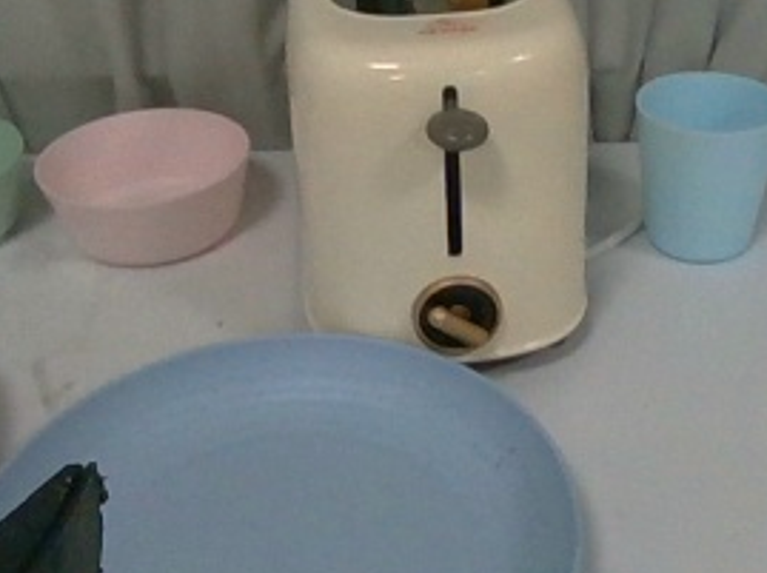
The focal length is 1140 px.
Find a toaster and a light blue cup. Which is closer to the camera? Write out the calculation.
Toaster: pixel (437, 118), depth ≈ 44.8 cm
Light blue cup: pixel (708, 223), depth ≈ 59.2 cm
Compare the depths: 44.8 < 59.2
Closer to the camera: toaster
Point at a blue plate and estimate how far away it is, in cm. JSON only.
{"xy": [343, 523], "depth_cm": 44.4}
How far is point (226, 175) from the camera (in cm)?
61.4
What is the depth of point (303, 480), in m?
0.465
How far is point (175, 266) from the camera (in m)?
0.618
